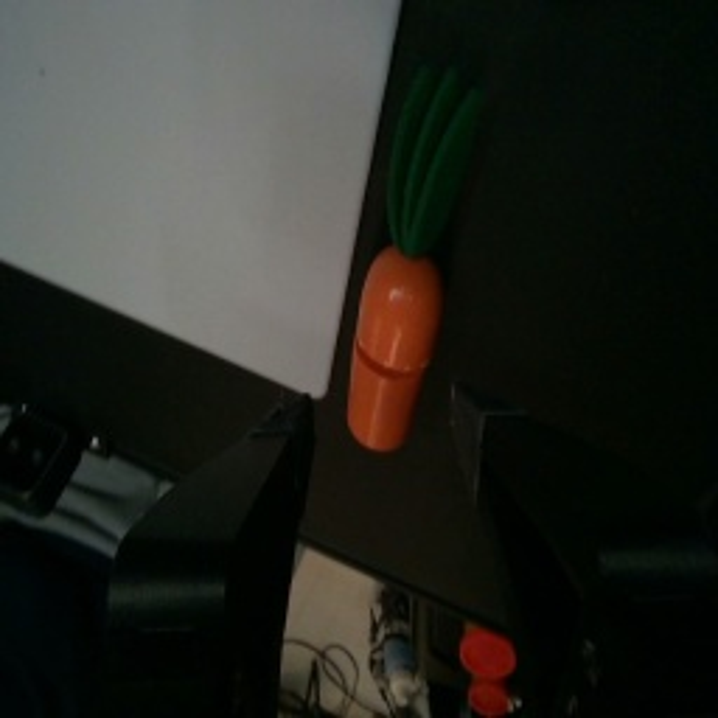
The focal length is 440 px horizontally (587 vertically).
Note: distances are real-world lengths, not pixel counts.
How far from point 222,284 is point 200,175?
0.181 feet

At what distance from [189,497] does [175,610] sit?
0.061 feet

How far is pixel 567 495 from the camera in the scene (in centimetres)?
8.3

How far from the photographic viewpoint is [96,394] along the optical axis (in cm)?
37.9

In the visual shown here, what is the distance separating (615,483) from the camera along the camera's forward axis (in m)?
0.084

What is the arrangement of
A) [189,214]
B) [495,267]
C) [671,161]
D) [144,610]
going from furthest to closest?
[189,214], [495,267], [671,161], [144,610]

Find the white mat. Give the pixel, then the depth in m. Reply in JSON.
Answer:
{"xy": [169, 169], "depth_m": 0.267}

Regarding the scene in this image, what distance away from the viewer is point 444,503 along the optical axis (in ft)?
1.033

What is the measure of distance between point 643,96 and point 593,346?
0.302 feet

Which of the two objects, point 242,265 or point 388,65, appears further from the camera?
point 242,265

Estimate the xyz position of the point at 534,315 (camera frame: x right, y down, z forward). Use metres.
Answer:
(0.093, -0.018, 0.233)

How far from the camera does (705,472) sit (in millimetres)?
241

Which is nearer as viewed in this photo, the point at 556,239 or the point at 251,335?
the point at 556,239

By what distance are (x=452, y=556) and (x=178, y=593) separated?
299 millimetres

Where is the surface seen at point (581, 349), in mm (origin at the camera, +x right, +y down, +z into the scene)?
(119, -4, 234)

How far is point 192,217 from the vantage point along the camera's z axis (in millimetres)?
278

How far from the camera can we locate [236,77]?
22.9cm

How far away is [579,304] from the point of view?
22.3 centimetres

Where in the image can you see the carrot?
[396,343]
